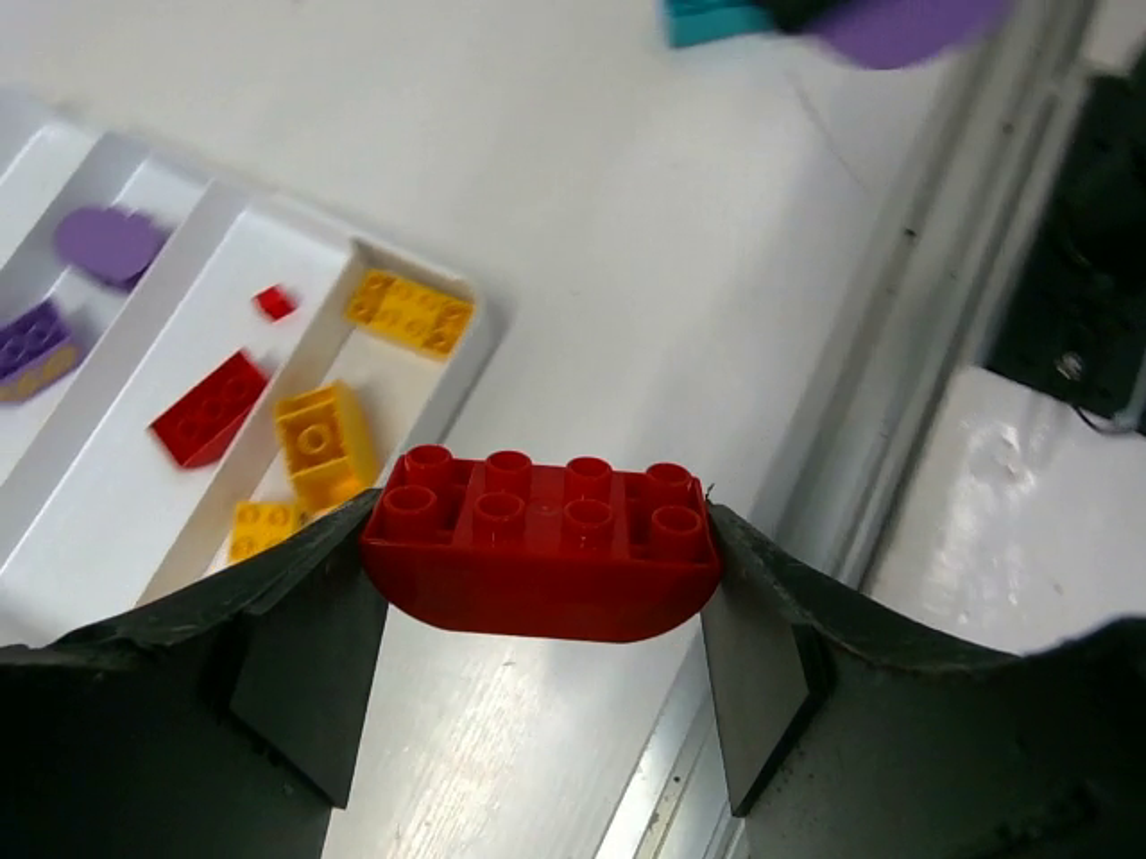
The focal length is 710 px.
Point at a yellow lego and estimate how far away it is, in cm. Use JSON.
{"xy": [319, 425], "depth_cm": 34.4}
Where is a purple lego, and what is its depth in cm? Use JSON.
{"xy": [38, 344], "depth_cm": 38.4}
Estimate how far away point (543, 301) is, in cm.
39.4
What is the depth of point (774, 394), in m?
0.375
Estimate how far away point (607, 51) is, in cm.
43.5
